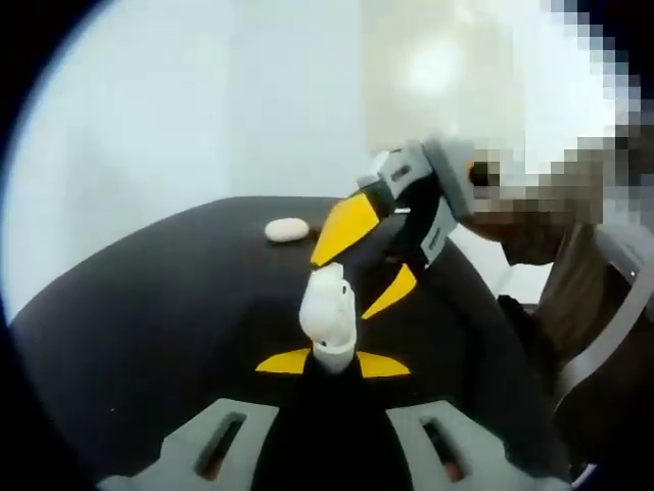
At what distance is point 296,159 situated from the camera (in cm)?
64.7

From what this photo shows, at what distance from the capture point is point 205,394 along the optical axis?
0.09 m

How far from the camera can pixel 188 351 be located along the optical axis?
0.371 feet

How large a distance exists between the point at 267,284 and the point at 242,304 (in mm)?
36

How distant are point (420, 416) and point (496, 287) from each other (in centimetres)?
83.0

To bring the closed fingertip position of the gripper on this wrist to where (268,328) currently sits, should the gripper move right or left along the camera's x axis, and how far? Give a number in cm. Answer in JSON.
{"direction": "left", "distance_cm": 4.5}

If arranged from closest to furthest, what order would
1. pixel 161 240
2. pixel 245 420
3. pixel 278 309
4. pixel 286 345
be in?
pixel 245 420
pixel 286 345
pixel 278 309
pixel 161 240

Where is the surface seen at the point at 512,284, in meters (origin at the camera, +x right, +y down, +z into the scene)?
(0.691, 0.129, 0.623)

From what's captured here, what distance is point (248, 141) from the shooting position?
25.08 inches

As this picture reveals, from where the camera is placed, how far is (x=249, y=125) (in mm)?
611

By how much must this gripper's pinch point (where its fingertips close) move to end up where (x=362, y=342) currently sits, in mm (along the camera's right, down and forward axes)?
(22, 11, 14)

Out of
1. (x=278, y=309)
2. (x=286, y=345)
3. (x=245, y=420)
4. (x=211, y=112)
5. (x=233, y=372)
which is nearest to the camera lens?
(x=245, y=420)

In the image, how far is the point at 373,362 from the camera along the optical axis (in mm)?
92

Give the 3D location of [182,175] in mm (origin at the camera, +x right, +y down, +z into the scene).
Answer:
(-453, -227, 500)

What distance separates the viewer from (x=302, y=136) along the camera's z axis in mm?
613

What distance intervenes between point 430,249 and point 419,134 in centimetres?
56.3

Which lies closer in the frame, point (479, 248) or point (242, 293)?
point (242, 293)

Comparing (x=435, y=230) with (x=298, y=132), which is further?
(x=298, y=132)

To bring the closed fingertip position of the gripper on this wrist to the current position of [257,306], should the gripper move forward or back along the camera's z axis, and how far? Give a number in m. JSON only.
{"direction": "forward", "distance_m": 0.044}

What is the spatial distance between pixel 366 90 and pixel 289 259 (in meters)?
0.59

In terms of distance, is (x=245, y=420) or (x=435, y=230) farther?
(x=435, y=230)

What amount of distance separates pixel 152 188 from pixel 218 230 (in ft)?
0.98

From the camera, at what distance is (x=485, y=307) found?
16.4 cm

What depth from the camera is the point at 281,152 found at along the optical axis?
64.5cm

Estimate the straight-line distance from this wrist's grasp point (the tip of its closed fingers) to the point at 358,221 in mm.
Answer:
71

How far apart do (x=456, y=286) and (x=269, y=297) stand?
186 mm

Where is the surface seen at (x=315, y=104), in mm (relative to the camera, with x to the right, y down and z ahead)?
(-60, -458, 564)
